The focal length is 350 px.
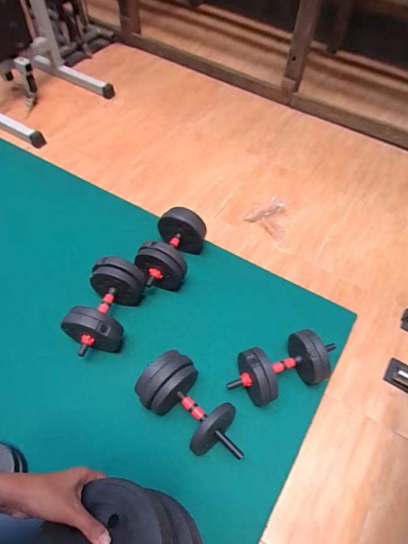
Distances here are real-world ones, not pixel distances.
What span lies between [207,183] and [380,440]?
133.0 cm

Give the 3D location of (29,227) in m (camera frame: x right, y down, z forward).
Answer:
(-0.861, -0.209, 1.794)

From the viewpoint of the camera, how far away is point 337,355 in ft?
4.012

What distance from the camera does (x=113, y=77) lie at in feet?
7.315

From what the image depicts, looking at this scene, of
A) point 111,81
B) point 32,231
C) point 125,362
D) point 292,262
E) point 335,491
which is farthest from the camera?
point 111,81

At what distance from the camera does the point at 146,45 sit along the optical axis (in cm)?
251.7

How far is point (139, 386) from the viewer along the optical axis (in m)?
1.011

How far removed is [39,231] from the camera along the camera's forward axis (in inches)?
70.42

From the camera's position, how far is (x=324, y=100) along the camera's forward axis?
207.6 cm

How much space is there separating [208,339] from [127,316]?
1.041 ft

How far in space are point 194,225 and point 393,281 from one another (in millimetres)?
847

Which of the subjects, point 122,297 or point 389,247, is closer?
point 122,297

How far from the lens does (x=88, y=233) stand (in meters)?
1.771

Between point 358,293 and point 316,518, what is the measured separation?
82.6 cm

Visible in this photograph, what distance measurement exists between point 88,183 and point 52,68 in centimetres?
94.4

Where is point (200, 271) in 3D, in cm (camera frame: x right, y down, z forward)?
(-1.2, 0.3, 143.3)

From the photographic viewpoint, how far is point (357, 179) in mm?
1756

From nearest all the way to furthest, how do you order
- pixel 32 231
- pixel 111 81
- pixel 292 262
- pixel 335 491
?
pixel 335 491 → pixel 292 262 → pixel 32 231 → pixel 111 81

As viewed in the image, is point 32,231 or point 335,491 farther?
point 32,231

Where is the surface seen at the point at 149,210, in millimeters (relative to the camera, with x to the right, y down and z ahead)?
(-248, -272, 1638)

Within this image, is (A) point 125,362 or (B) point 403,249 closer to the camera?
(A) point 125,362

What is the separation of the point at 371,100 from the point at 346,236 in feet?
3.386

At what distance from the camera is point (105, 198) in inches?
67.77
